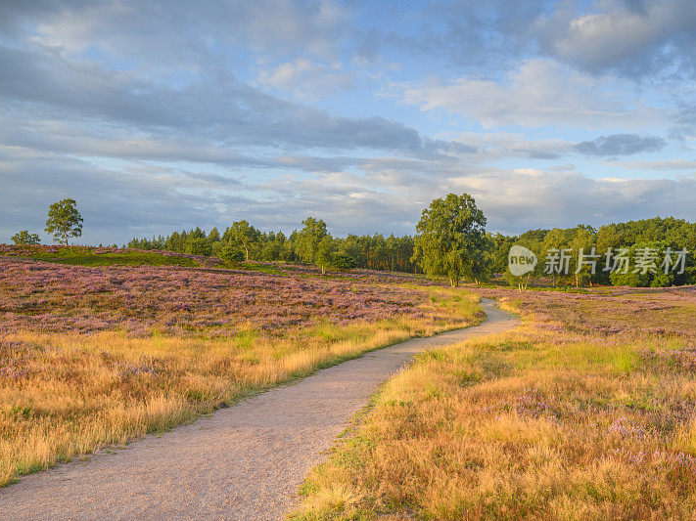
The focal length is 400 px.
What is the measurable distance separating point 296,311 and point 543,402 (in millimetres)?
24371

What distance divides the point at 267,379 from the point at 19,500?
7757 millimetres

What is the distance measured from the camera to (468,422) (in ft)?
26.2

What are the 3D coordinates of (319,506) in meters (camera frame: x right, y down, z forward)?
(-0.37, 3.18, 5.15)

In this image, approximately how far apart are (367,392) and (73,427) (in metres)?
7.28

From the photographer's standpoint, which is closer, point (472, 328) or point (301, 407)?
point (301, 407)

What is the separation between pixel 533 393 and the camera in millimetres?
9996

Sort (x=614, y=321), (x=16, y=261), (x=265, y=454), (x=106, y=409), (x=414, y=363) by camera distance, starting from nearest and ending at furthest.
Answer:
(x=265, y=454)
(x=106, y=409)
(x=414, y=363)
(x=614, y=321)
(x=16, y=261)

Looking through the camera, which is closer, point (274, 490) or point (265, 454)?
point (274, 490)

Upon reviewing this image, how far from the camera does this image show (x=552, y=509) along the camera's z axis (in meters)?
4.96

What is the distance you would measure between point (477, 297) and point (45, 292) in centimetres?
4910

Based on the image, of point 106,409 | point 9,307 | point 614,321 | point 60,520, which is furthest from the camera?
point 614,321

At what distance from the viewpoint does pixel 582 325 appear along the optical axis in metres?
29.3

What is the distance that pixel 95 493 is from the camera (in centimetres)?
557

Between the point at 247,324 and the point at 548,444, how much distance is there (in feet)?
68.1

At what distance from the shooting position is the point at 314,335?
74.5 feet

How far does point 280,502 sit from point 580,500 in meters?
3.83

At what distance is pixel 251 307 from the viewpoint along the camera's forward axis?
32.4m

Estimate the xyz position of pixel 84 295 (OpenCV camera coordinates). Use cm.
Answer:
(-2178, 295, 3241)

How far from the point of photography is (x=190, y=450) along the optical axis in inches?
290

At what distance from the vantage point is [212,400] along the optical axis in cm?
1030

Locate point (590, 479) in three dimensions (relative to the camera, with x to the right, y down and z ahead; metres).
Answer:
(3.26, 2.96, 5.53)
